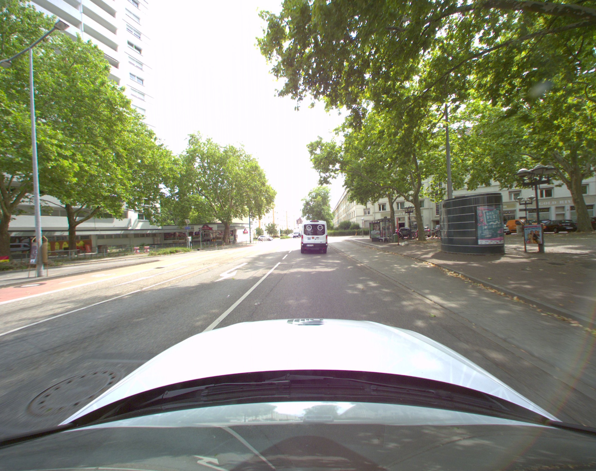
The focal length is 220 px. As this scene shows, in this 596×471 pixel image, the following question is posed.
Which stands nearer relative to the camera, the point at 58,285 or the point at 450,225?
the point at 58,285

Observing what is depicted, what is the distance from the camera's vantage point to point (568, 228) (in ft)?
77.2

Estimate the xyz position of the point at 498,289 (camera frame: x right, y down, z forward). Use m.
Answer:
(4.71, 1.31, 5.36)

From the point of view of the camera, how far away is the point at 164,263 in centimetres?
1471

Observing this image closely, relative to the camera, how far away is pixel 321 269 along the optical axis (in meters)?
9.45

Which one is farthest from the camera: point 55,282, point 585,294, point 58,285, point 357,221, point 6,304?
point 357,221

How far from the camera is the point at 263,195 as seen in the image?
39559 mm

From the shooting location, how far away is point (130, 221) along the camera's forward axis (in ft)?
125

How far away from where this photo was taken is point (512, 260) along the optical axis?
8.26 metres

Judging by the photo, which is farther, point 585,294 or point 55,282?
point 55,282

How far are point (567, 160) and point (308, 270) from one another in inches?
1197

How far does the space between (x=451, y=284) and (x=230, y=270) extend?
8.21m

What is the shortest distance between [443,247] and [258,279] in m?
10.1

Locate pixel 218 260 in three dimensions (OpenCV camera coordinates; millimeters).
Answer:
(-5412, 1692, 14356)

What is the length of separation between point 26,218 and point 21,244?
6970 mm

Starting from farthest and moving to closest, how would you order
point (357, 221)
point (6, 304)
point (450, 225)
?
point (357, 221) > point (450, 225) > point (6, 304)

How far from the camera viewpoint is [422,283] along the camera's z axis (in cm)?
648

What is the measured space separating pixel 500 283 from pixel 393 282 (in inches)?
98.4

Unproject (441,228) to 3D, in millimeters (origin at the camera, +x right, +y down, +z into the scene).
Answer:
(7641, -303, 12250)

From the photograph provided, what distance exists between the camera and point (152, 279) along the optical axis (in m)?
8.80

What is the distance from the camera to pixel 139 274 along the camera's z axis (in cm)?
1050

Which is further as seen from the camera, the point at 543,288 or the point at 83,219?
the point at 83,219

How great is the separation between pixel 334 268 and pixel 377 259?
3.19m
